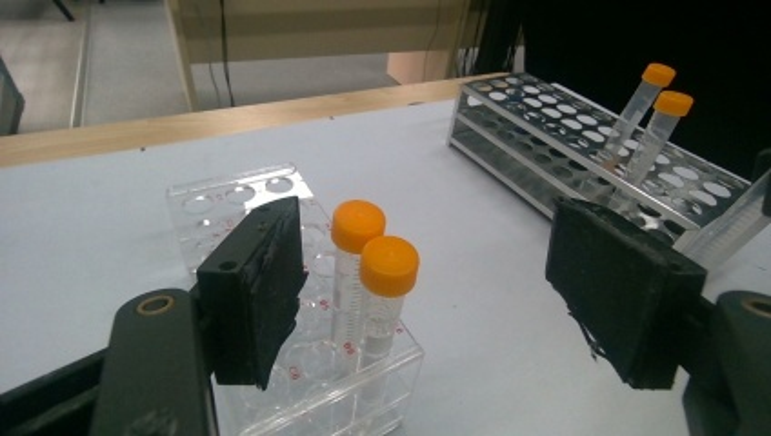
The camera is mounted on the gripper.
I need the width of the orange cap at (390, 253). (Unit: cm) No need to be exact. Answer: 2 centimeters
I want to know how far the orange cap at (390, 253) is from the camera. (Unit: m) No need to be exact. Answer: 0.14 meters
